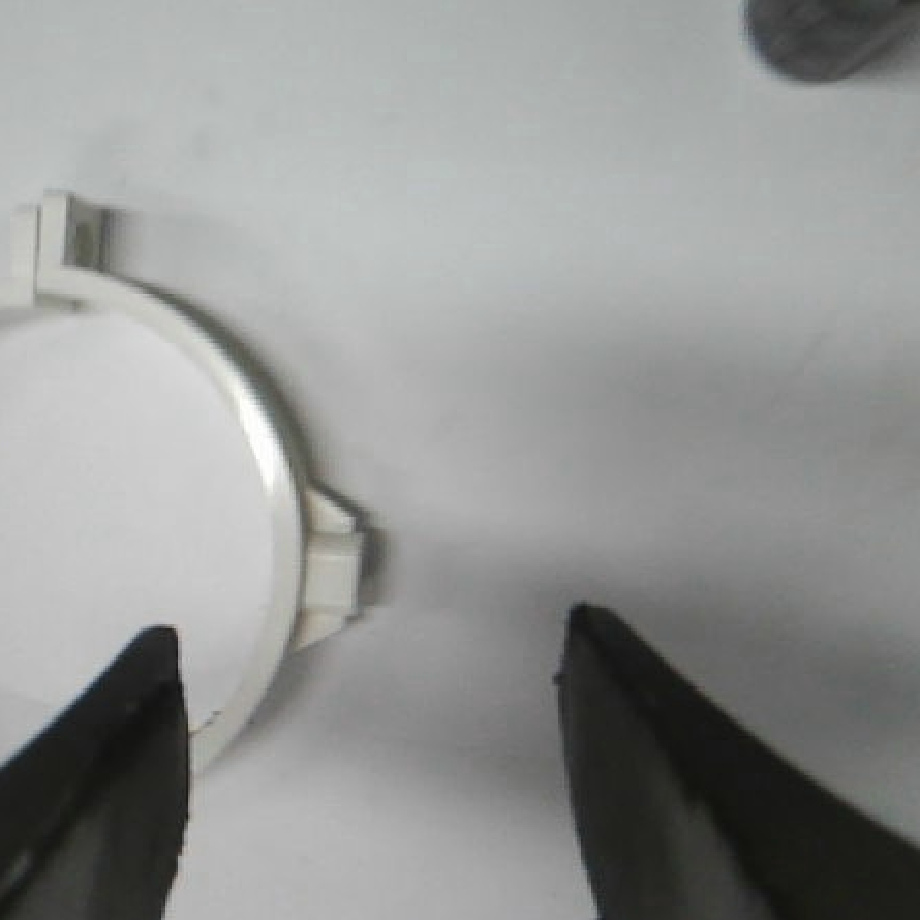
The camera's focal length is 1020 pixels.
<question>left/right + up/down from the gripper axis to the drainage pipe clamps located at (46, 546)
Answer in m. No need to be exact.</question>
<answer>It's 0.08m left and 0.04m down.</answer>
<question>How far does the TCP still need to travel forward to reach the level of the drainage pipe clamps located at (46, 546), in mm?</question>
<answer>110mm in the pointing direction.</answer>
